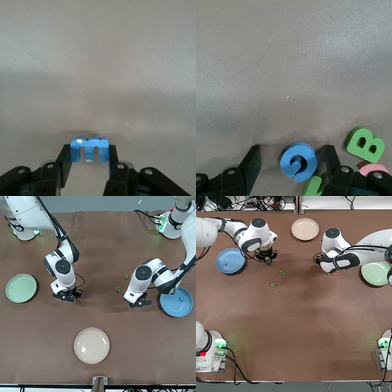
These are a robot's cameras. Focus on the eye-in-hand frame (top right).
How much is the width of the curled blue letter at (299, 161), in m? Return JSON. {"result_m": 0.032}
